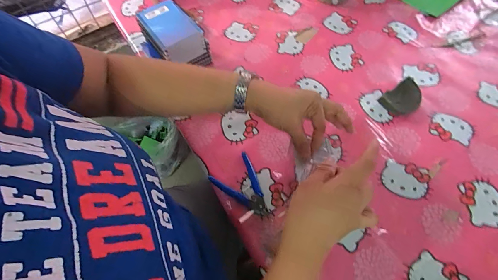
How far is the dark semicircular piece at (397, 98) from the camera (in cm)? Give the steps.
Edge pixels: (385, 109), (418, 86)
True size across the view ≈ 8.4 cm
Size in pixels = √((418 - 385)² + (109 - 86)²) = 40 px
Focal length ≈ 270 px
Depth = focal length × true size / size in pixels = 270 × 8.4 / 40 = 56.7 cm
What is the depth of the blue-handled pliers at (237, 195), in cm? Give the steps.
Edge pixels: (208, 175), (269, 212)
True size across the view ≈ 13.0 cm
Size in pixels = √((269 - 208)² + (212 - 175)²) = 71 px
Depth = focal length × true size / size in pixels = 270 × 13.0 / 71 = 49.4 cm
